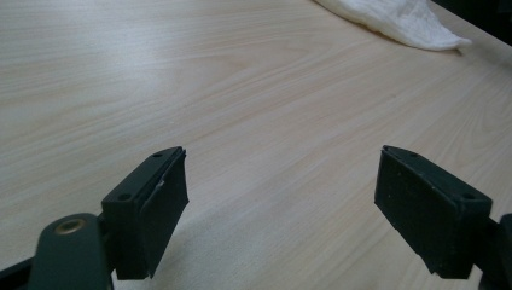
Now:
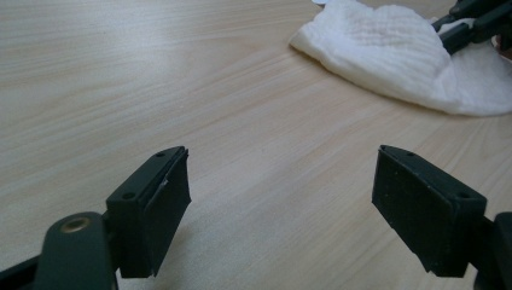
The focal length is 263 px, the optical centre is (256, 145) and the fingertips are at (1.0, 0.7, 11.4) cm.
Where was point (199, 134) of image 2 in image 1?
[189, 148]
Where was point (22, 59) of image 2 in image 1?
[17, 79]
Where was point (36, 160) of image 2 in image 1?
[30, 175]
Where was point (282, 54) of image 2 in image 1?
[269, 71]
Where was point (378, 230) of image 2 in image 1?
[366, 231]
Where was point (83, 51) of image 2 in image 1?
[77, 70]
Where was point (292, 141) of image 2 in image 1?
[278, 154]
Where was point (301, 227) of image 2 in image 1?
[289, 232]
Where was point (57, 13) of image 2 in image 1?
[52, 35]
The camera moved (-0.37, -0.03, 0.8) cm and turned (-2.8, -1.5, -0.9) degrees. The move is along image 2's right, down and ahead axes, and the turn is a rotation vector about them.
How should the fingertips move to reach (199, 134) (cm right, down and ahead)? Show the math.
Match in image 1: (189, 148)
Lens distortion: small
Corrected for the turn = (189, 148) rotated by (2.8, 1.5, 0.9) degrees = (196, 134)
Parallax in x = 196 - 199 = -3 px, too small to triangulate
Depth ~ 15.2 cm
Right of the camera = (x - centre x) * depth / focal length = (199 - 256) * 15.2 / 263 = -3.3 cm
Down from the camera = (y - centre y) * depth / focal length = (134 - 145) * 15.2 / 263 = -0.6 cm
From the fingertips = (right, down, depth) - fingertips = (-3.3, -0.6, 15.2) - (1.0, 0.7, 11.4) = (-4.3, -1.3, 3.8) cm
Between the fingers? no
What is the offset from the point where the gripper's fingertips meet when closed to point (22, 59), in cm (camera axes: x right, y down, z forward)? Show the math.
Match in image 1: (17, 79)
Lens distortion: small
Corrected for the turn = (17, 79) rotated by (2.8, 1.5, 0.9) degrees = (27, 63)
Parallax in x = 27 - 22 = 5 px, too small to triangulate
Depth ~ 15.0 cm
Right of the camera ~ -13.5 cm
Down from the camera ~ -4.9 cm
From the fingertips = (right, down, depth) - fingertips = (-13.5, -4.9, 15.0) - (1.0, 0.7, 11.4) = (-14.5, -5.6, 3.6) cm
Between the fingers? no
